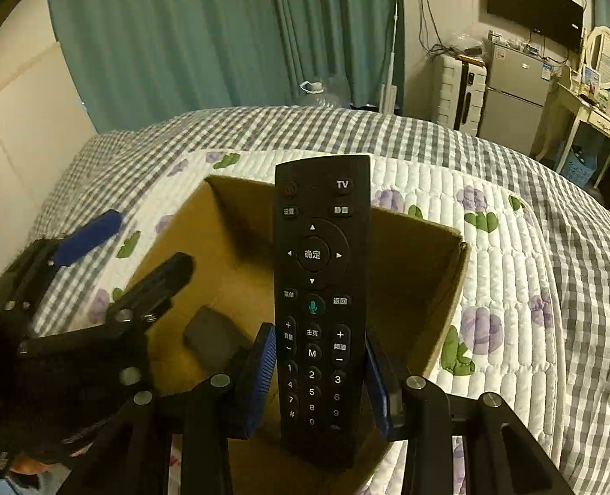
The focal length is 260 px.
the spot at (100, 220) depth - 138 millimetres
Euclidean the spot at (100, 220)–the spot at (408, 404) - 195 millimetres
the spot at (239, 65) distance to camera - 1317 millimetres
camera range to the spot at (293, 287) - 104 millimetres
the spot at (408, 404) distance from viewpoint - 64 millimetres
